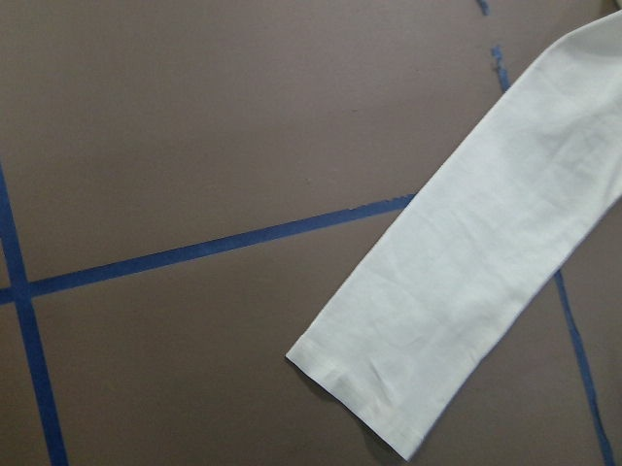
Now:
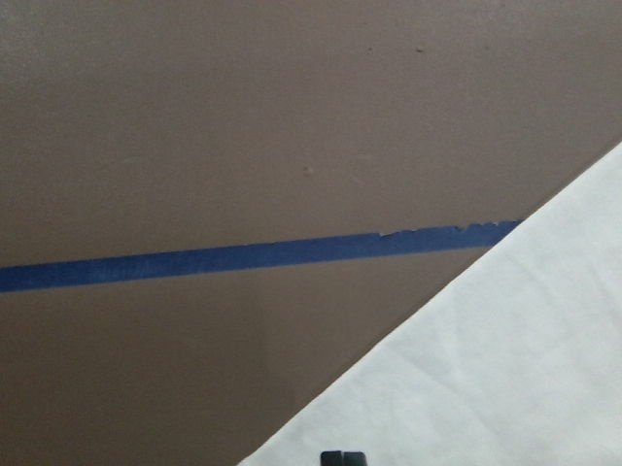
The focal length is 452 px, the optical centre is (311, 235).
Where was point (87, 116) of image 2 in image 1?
[183, 164]
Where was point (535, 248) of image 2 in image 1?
[425, 206]
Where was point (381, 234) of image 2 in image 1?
[350, 209]
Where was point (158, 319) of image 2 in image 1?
[242, 270]
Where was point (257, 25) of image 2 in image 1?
[268, 105]
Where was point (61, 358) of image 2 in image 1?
[192, 300]
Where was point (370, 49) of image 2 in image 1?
[330, 112]
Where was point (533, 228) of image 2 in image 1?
[423, 196]
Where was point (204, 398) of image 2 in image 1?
[273, 308]
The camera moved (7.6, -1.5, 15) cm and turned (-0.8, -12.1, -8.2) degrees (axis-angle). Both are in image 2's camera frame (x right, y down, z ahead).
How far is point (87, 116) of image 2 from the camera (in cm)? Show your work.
In image 1: (183, 164)
Lens distortion: small
With the camera's turn undone = (183, 164) rotated by (0.8, 12.1, 8.2) degrees = (293, 150)
Parallax in x = 293 - 87 = 206 px
Pixels from centre = 293 - 311 = -18 px
Depth = (focal length * move right - pixels from centre * move ahead) / parallax = (452 * 7.6 - (-18) * 15) / 206 = (3435.2 - (-270)) / 206 = 3705.2 / 206 = 18.0 cm
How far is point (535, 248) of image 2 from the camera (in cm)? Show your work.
In image 1: (425, 206)
Lens distortion: small
With the camera's turn undone = (425, 206) rotated by (0.8, 12.1, 8.2) degrees = (538, 222)
Parallax in y = 222 - 248 = -26 px
Pixels from centre = 222 - 235 = -13 px
Depth = (focal length * move down - pixels from centre * move ahead) / parallax = (452 * (-1.5) - (-13) * 15) / (-26) = (-678 - (-195)) / (-26) = -483 / (-26) = 18.6 cm
